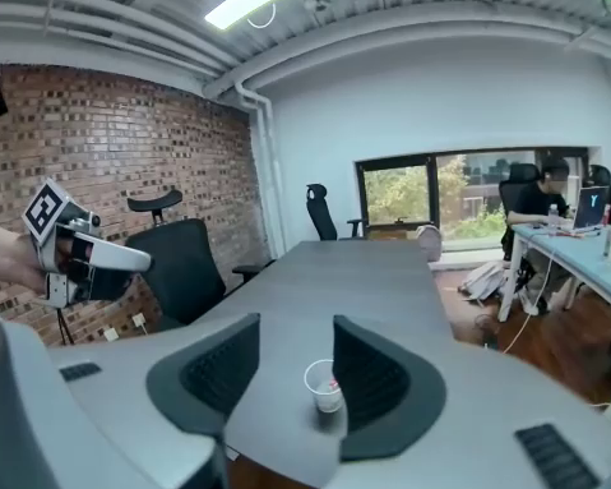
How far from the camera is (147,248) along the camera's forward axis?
0.86 metres

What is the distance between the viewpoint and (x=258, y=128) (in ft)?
7.51

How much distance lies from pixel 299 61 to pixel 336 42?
0.41 metres

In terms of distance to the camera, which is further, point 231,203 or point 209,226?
point 231,203

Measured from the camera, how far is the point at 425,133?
5.579ft

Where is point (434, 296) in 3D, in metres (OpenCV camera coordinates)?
(0.432, 0.185, 0.585)

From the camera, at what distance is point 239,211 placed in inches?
89.23

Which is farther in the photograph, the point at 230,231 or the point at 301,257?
the point at 230,231

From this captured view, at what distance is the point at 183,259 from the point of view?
102.6cm

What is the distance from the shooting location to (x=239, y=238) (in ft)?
7.51

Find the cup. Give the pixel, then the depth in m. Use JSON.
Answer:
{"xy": [325, 386], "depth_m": 0.342}

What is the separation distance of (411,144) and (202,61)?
91.31 inches

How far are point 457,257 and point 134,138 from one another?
346.5 cm

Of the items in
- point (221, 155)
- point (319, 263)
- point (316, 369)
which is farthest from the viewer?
point (221, 155)

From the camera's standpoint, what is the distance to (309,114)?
200.3 cm

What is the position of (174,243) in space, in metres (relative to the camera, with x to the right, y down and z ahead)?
(-0.770, 0.009, 0.998)

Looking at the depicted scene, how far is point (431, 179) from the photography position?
1.95 metres

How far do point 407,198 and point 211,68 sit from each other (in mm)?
2665
